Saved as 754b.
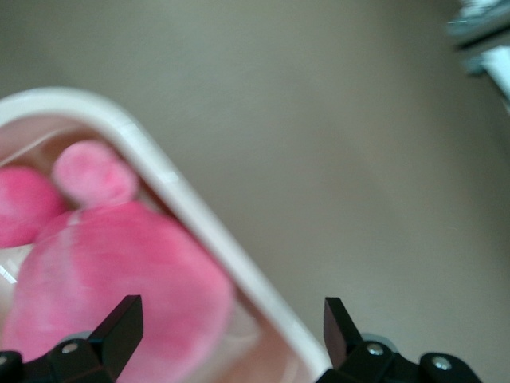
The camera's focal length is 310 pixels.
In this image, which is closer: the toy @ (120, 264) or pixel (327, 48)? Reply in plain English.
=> The toy @ (120, 264) sits closer.
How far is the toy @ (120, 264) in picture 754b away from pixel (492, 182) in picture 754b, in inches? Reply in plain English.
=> 19.8 inches or so.
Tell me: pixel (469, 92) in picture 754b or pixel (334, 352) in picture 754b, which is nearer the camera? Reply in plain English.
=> Pixel (334, 352) in picture 754b is nearer.
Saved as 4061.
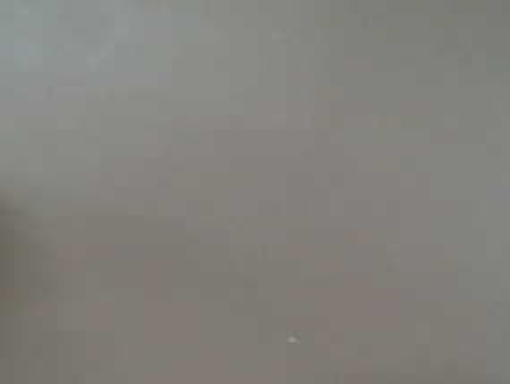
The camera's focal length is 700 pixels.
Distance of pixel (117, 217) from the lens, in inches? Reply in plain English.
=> Somewhere near 22.0 inches.
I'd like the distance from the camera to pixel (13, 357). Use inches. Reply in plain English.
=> About 22.3 inches.
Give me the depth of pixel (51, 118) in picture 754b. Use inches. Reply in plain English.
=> The camera is 10.6 inches from pixel (51, 118) in picture 754b.
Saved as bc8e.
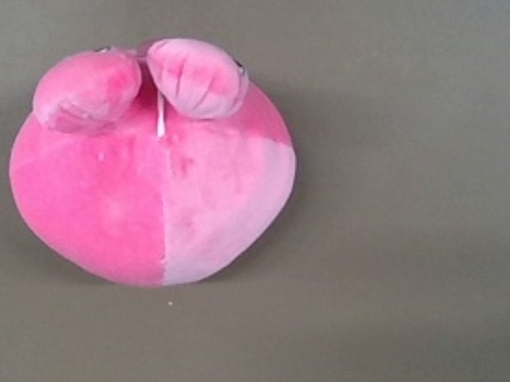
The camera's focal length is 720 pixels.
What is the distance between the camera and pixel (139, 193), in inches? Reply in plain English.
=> Depth: 16.2 inches.
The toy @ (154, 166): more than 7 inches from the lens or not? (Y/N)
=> Y
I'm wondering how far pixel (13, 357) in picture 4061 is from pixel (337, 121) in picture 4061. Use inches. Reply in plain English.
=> Around 13.0 inches.
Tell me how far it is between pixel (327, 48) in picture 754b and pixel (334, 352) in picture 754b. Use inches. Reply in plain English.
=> Around 13.8 inches.
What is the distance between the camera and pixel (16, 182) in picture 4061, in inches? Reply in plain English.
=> Its depth is about 22.1 inches.
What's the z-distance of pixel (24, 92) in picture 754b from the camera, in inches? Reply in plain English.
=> It's about 12.0 inches away.
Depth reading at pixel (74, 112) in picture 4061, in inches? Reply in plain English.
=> Pixel (74, 112) in picture 4061 sits about 21.9 inches away.
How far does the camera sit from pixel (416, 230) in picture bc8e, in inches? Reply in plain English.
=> It's about 22.5 inches away.
